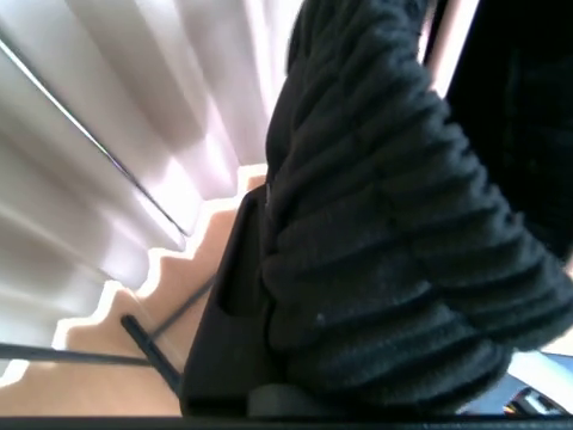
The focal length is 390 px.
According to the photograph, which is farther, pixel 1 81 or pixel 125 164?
pixel 125 164

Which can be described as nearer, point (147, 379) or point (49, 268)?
point (49, 268)

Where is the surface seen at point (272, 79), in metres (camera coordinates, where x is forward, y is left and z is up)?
(1.165, 0.043, 0.404)

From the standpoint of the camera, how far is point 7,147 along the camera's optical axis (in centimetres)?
68.5

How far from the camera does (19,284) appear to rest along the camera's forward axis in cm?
94.4

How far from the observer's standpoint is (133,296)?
133.5 cm

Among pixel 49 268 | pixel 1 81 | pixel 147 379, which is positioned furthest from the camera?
pixel 147 379

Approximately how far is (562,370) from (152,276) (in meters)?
1.19

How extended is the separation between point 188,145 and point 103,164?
0.29 m

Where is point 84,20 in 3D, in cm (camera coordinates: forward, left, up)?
(64.9, 35.1, 33.7)

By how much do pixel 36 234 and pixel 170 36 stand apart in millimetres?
539

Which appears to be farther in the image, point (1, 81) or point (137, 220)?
point (137, 220)

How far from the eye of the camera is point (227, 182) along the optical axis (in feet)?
4.40

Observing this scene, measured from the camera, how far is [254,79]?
1.11 meters

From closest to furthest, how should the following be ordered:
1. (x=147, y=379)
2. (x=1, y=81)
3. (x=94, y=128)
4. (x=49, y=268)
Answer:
(x=1, y=81) < (x=94, y=128) < (x=49, y=268) < (x=147, y=379)

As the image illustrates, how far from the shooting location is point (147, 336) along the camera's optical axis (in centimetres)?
126.9

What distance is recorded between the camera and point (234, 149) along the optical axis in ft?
4.46

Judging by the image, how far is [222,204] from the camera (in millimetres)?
1447

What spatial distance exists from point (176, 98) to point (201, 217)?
1.898 ft

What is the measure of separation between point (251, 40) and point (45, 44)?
1.691 ft

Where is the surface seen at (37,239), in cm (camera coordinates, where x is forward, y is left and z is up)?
(88.1, 59.1, -5.8)

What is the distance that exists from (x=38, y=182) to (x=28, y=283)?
0.34 meters

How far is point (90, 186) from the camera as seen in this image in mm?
901
